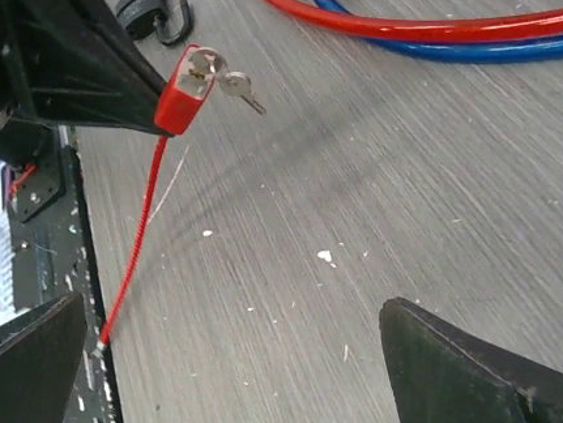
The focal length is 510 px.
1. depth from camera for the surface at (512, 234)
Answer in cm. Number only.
28.2
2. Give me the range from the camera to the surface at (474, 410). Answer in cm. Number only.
9.1
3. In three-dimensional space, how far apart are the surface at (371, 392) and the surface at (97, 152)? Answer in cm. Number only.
38.0
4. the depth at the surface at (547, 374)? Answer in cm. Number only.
9.1
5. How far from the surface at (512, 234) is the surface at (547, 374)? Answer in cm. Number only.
20.6
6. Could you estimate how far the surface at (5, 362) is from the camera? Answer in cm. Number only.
9.4
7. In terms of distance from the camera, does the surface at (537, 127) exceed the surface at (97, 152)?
Nope
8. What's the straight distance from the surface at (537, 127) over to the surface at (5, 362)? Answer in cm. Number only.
29.4
